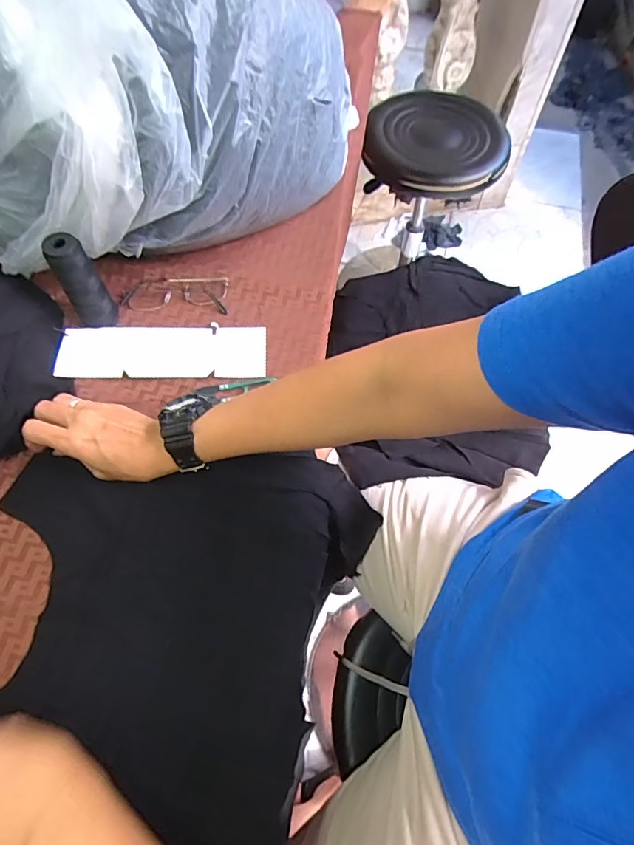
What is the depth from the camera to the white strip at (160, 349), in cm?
54.6
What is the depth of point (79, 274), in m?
0.496
